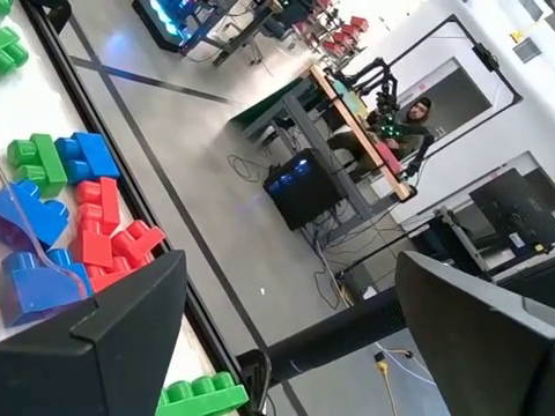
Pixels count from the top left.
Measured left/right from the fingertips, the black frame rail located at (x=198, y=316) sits 7.9 centimeters to the left.
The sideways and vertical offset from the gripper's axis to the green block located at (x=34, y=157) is 24.7 centimeters to the left and 3.5 centimeters down.
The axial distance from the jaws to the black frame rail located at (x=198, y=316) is 29.1 centimeters.
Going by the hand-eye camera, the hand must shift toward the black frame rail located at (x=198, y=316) down.
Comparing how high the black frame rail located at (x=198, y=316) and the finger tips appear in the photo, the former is lower.
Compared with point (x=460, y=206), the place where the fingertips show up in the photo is lower.
